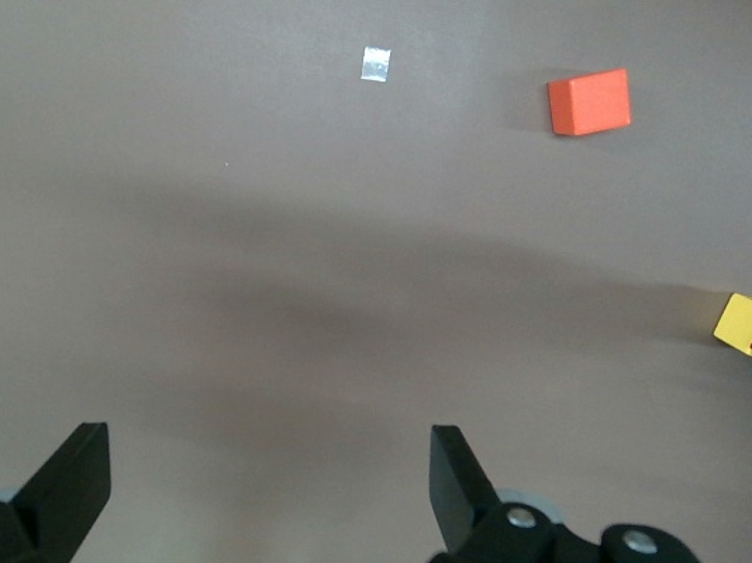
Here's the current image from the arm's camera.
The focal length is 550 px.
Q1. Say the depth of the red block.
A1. 0.477 m.

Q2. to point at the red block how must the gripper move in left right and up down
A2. Right by 0.260 m, up by 0.145 m.

